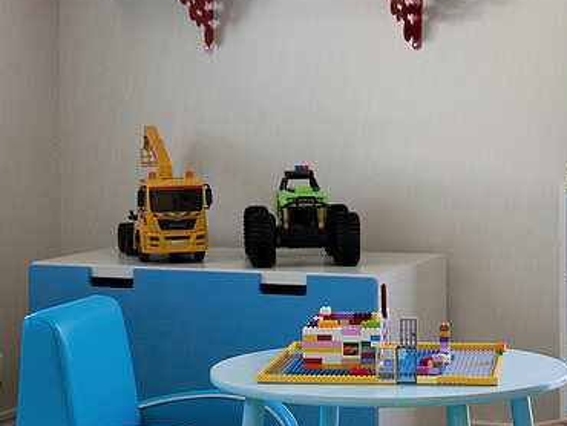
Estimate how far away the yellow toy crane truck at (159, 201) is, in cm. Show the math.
Opposite edges: (154, 126), (154, 259)
True span ≈ 37.8 cm
Span in pixels = 259 - 126 = 133 px
Focal length ≈ 1560 px
Distance = focal length × true span / span in pixels = 1560 × 37.8 / 133 = 443.4 cm
